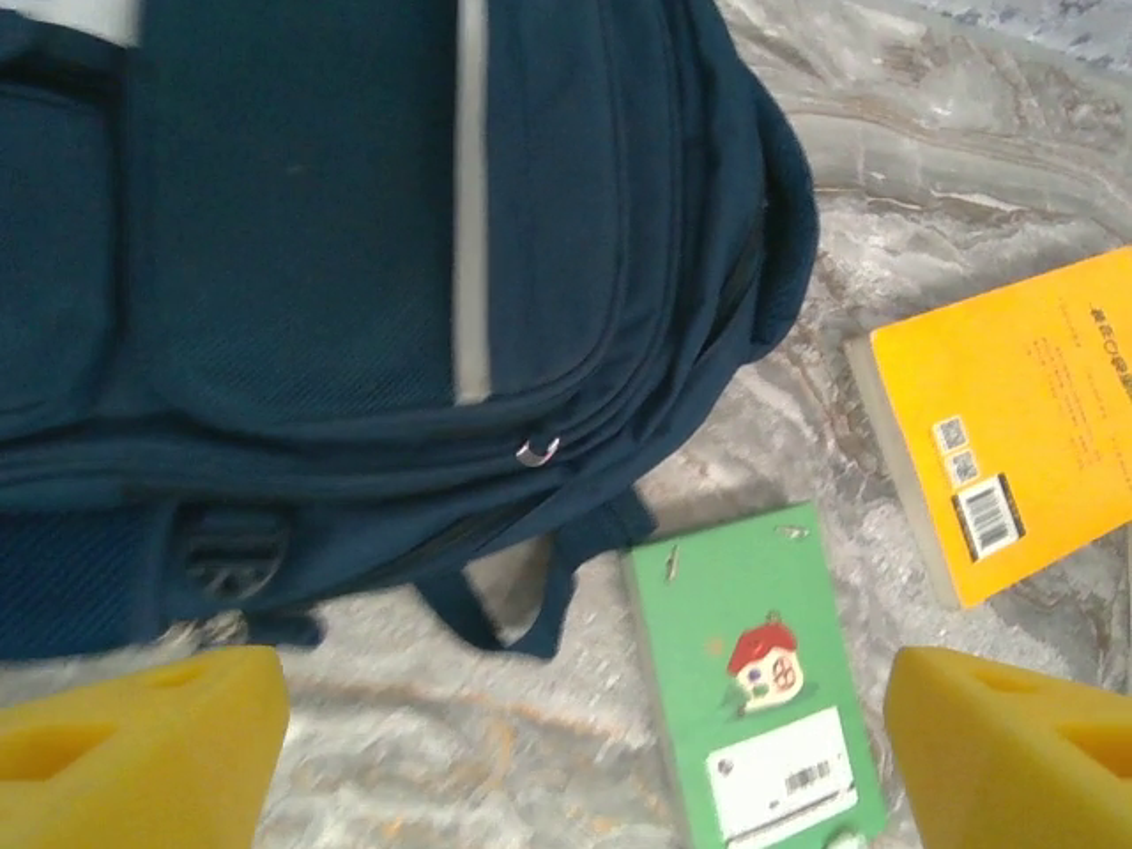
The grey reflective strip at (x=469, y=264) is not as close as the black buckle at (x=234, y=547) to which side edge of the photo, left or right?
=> left
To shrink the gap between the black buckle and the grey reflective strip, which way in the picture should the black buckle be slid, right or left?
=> right
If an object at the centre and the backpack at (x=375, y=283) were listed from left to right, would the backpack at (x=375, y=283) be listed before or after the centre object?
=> before
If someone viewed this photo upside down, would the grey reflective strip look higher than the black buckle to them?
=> no
